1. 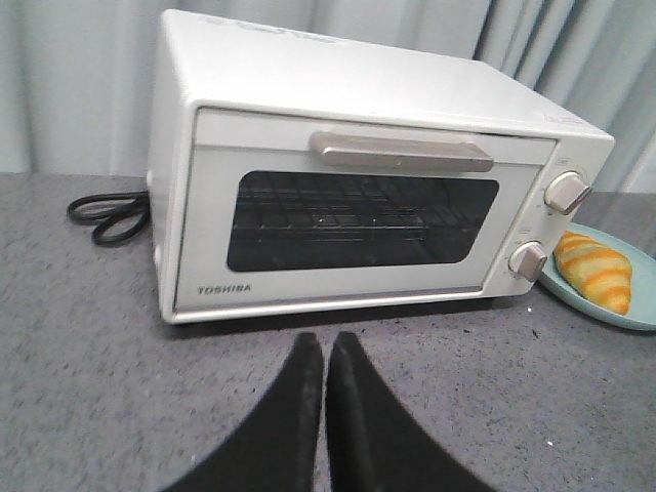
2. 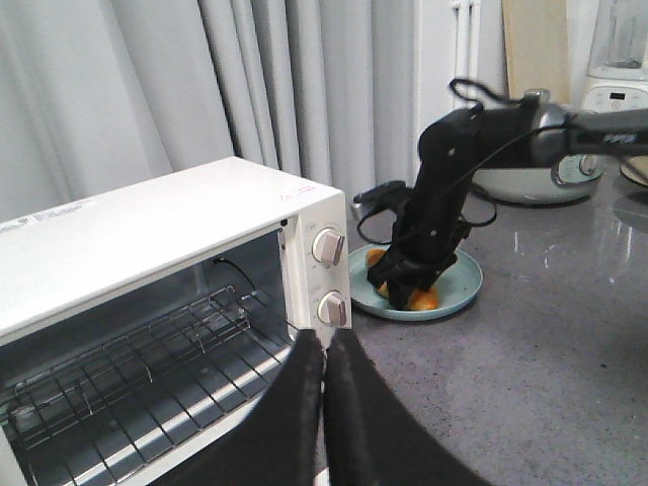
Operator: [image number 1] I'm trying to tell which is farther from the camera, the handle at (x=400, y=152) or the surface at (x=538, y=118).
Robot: the surface at (x=538, y=118)
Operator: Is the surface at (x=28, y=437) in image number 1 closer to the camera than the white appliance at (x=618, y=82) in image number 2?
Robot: yep
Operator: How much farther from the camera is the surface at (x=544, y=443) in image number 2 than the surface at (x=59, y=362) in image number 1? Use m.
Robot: 0.093 m
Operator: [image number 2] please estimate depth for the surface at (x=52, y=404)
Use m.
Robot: 0.492 m
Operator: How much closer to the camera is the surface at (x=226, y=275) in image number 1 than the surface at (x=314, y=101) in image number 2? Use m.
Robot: 0.457 m
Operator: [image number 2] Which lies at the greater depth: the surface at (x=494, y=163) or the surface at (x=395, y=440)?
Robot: the surface at (x=494, y=163)
